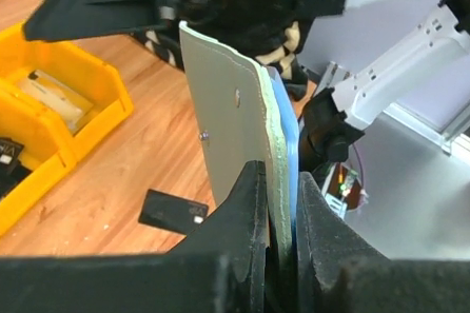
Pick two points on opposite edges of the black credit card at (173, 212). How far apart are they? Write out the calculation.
True span: about 4.5 cm
Endpoints: (169, 230), (178, 197)
Span in pixels = sqrt((178 - 169)^2 + (230 - 197)^2) = 34 px
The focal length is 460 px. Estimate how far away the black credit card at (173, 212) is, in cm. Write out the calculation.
Distance from the camera = focal length * true span / span in pixels = 460 * 4.5 / 34 = 60.9 cm
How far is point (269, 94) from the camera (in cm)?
12.6
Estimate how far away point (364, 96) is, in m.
0.61
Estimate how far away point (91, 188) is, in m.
0.57
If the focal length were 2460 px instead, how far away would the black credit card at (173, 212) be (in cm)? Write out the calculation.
Distance from the camera = focal length * true span / span in pixels = 2460 * 4.5 / 34 = 325.6 cm
